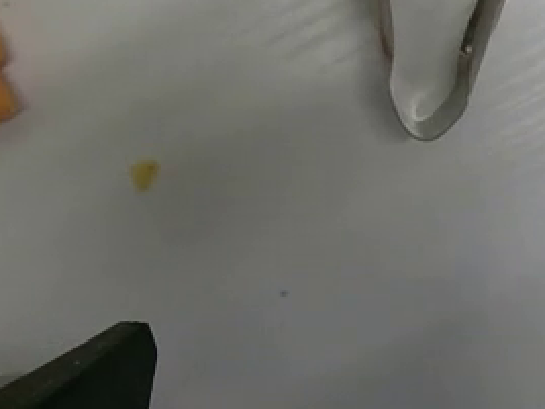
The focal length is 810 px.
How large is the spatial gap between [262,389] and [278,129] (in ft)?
0.260

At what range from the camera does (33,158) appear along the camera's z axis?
0.238 m

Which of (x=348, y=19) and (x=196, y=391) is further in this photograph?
(x=196, y=391)

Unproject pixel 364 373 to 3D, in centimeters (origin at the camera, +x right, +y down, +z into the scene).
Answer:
(2.8, 5.1, 23.9)

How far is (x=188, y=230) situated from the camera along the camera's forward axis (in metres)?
0.236

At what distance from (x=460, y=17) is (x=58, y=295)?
5.54 inches

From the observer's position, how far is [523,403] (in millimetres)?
235

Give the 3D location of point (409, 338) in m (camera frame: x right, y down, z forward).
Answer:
(0.041, 0.040, 0.234)

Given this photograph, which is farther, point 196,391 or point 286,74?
point 196,391

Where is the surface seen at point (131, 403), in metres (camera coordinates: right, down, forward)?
(-0.024, 0.034, 0.142)

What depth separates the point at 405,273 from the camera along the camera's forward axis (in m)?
0.229

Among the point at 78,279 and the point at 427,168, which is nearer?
the point at 427,168

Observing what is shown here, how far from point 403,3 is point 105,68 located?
3.24 inches

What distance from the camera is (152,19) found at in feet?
0.729

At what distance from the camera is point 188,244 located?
237 mm

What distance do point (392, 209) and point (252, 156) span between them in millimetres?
42

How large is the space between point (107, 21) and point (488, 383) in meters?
0.149

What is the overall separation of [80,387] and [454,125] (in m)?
0.132

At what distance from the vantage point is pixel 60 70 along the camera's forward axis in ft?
0.753

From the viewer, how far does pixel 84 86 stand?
0.754 ft

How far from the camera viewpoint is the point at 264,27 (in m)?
0.218
